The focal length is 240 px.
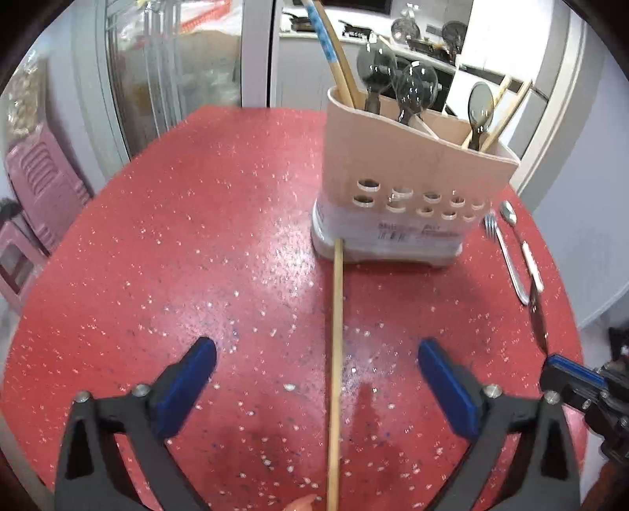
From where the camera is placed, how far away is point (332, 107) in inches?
5.14

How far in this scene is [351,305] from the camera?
207 mm

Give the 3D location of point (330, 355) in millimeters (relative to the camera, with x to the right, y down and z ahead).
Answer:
(10, 67, 180)

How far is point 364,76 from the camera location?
0.153m

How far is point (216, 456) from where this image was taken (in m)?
0.124

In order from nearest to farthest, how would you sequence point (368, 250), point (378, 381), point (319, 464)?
point (319, 464)
point (378, 381)
point (368, 250)

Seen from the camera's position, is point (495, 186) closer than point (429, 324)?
Yes

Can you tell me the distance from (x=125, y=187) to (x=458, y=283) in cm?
48.8

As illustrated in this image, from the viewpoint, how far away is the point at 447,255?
22.4cm

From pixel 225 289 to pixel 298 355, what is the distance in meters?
0.086

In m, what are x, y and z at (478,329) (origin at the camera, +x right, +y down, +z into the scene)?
(0.164, 0.062, 0.203)

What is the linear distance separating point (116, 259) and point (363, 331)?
0.898ft

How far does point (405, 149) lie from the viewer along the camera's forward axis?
0.135 metres

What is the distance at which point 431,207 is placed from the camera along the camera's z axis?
17.7 cm

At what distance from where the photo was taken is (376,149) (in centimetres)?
13.9

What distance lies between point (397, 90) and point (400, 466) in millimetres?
295

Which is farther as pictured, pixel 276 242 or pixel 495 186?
pixel 276 242
